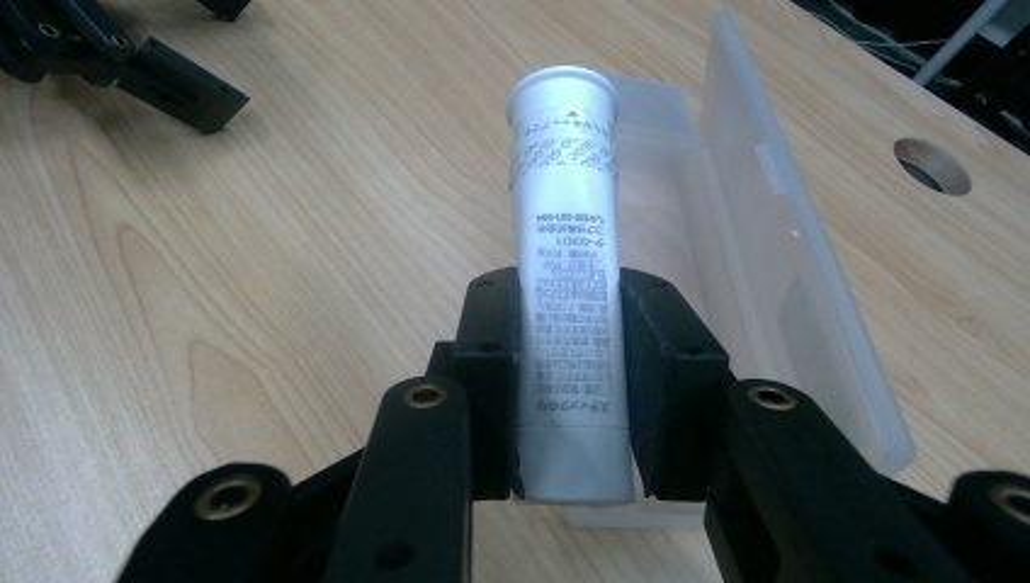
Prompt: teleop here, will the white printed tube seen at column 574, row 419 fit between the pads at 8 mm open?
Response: no

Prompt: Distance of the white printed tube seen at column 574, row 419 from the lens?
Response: Around 0.089 m.

